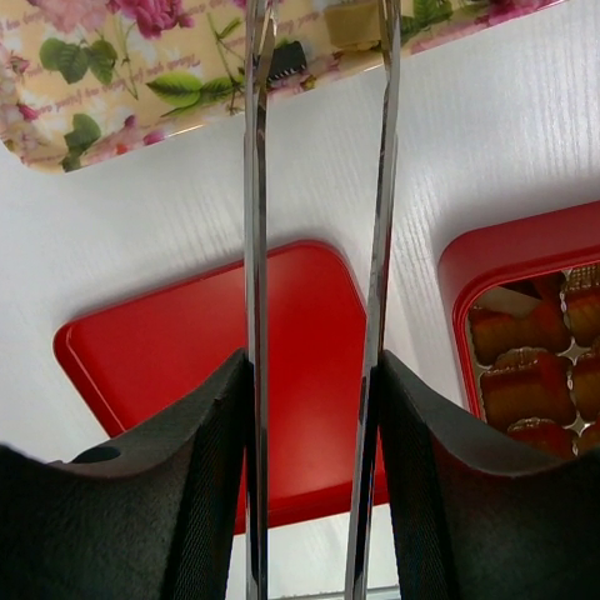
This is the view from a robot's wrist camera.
The flowered tray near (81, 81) is positioned to the gripper's left.
Measured along the approach axis, the fingertips are short of the flowered tray by one hundred forty-six millimetres.
